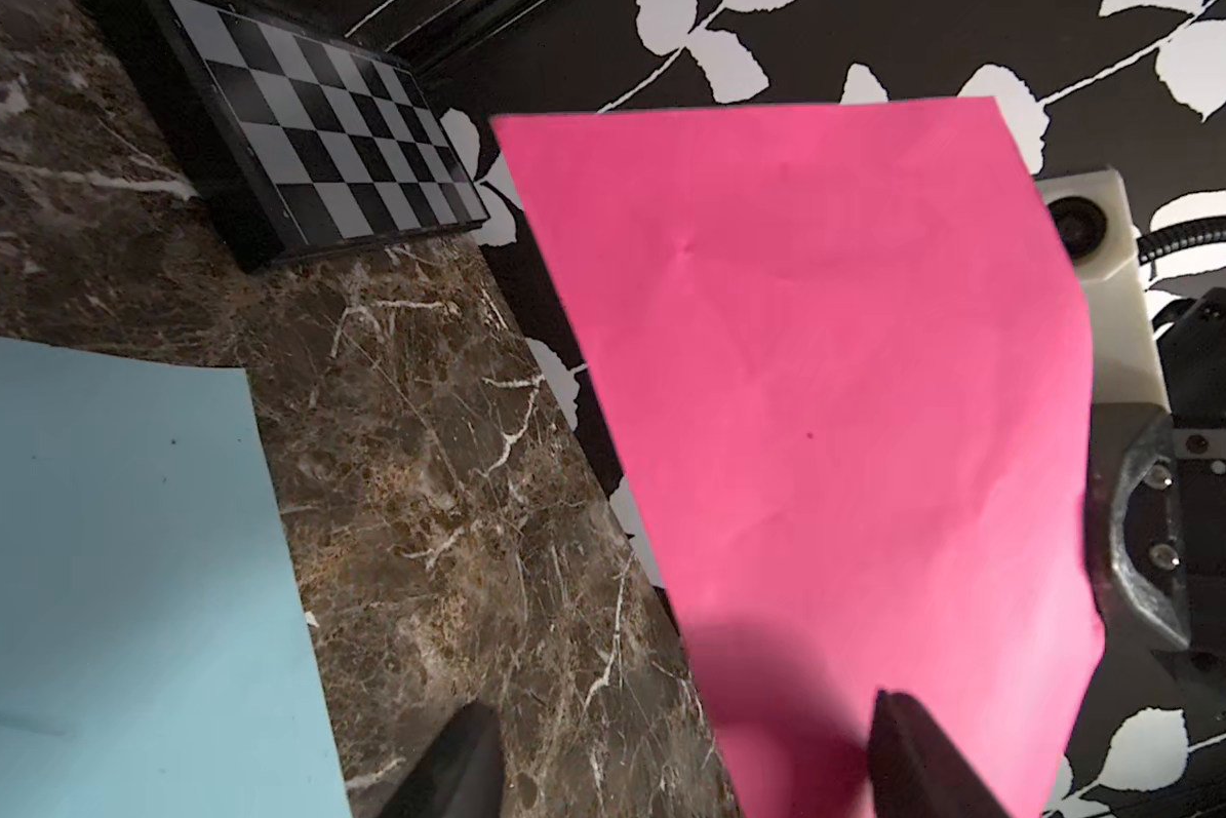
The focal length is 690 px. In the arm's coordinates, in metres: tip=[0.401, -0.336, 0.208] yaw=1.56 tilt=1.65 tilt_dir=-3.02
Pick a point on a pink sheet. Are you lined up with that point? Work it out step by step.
Pink sheet: at (821, 293)
Where the gripper would land, going straight down: (678, 723)
Offset right in the image ≈ -0.028 m (measured parallel to the ground, though from here the point appears right of the landing spot)
Offset up in the image ≈ 0.034 m
Image right, in the arm's axes = (cos(yaw), sin(yaw)) = (cos(1.56), sin(1.56)) = (0.011, 1.000)
Image up, in the arm's axes = (-sin(yaw), cos(yaw)) = (-1.000, 0.011)
Move = offset right · image right + offset up · image up = -0.028 · (0.011, 1.000) + 0.034 · (-1.000, 0.011) = (-0.034, -0.028) m
New position = tip + move = (0.401, -0.336) + (-0.034, -0.028) = (0.367, -0.364) m
Distance to move = √((-0.034)² + (-0.028)²) = 0.044 m
Lined up (within 0.02 m)? 0.044 ≥ 0.02, so no
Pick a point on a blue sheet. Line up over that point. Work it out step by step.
Blue sheet: at (0, 537)
Where the gripper would land, going straight down: (678, 723)
Offset right in the image ≈ -0.071 m
Offset up in the image ≈ 0.097 m
Image right, in the arm's axes = (cos(yaw), sin(yaw)) = (cos(1.56), sin(1.56)) = (0.011, 1.000)
Image up, in the arm's axes = (-sin(yaw), cos(yaw)) = (-1.000, 0.011)
Move = offset right · image right + offset up · image up = -0.071 · (0.011, 1.000) + 0.097 · (-1.000, 0.011) = (-0.098, -0.070) m
New position = tip + move = (0.401, -0.336) + (-0.098, -0.070) = (0.303, -0.406) m
Distance to move = √((-0.098)² + (-0.070)²) = 0.120 m
Lined up to begin with (within 0.02 m)? 0.120 ≥ 0.02, so no
